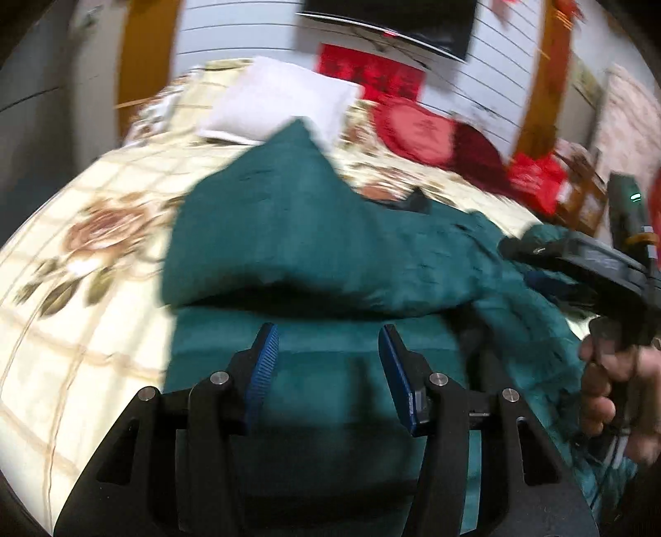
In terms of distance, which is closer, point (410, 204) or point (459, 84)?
point (410, 204)

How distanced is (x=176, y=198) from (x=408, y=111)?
966 millimetres

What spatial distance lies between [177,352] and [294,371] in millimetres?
79

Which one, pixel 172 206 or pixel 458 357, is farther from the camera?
pixel 172 206

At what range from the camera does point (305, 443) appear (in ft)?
0.37

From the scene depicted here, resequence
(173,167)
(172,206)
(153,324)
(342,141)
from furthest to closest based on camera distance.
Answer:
(342,141), (173,167), (172,206), (153,324)

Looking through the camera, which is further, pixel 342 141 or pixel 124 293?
pixel 342 141

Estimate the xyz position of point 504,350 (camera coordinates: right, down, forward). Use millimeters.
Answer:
(161, 72, 183)

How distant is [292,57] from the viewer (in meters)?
0.76

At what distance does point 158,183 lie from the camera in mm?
358

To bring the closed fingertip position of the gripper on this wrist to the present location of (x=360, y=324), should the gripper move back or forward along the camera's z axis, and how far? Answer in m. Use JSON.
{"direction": "forward", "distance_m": 0.055}

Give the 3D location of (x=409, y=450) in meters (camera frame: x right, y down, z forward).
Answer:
(0.047, 0.102, 0.114)

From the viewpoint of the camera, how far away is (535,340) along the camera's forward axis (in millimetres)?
186

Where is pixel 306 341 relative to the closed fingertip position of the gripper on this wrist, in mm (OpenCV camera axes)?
(-14, 12, 36)

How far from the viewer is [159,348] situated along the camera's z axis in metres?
0.16

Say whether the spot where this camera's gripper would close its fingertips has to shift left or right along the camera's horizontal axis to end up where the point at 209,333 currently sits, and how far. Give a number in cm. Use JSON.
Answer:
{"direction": "left", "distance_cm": 8.0}

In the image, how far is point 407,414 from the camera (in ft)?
0.23

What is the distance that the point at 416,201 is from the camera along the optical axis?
381 mm

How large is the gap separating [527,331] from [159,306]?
1.154ft

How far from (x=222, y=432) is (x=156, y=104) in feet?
3.11

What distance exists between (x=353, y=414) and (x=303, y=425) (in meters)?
0.03

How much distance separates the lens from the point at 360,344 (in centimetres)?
17.2

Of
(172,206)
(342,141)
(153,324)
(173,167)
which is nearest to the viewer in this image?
(153,324)

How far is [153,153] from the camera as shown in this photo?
44.7 centimetres

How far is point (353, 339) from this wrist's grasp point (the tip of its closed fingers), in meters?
0.05

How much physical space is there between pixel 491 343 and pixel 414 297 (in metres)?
0.09

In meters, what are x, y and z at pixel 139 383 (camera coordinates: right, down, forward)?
(-0.136, 0.081, 0.134)
